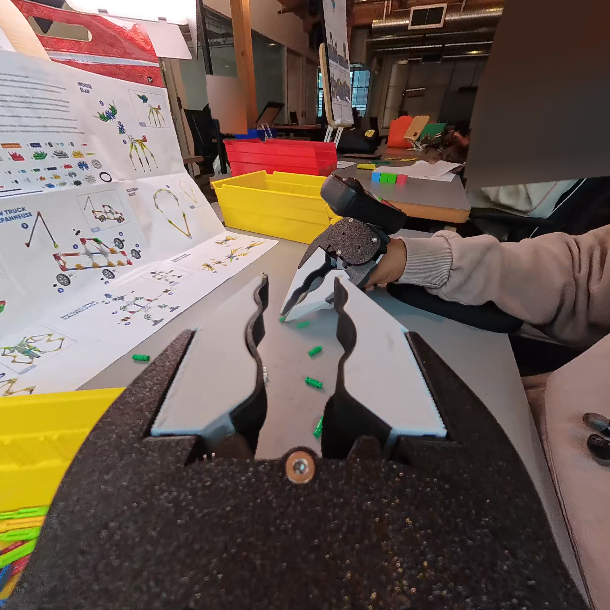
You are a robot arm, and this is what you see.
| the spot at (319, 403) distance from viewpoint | 0.246 m |
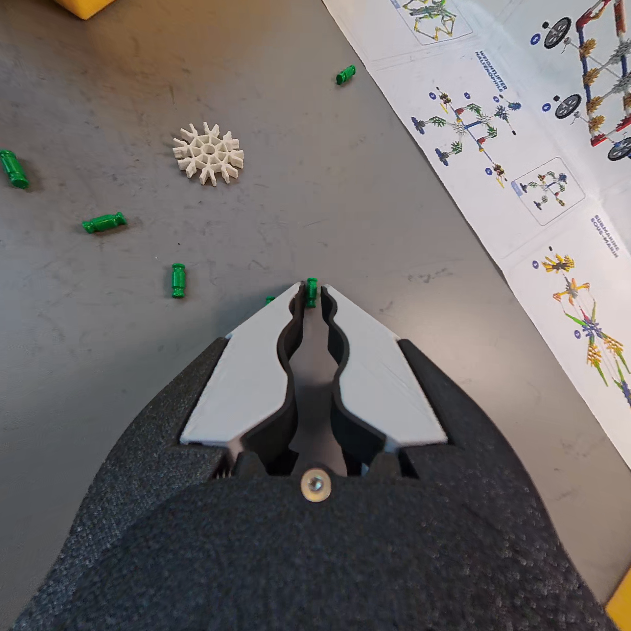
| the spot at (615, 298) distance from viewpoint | 0.221 m |
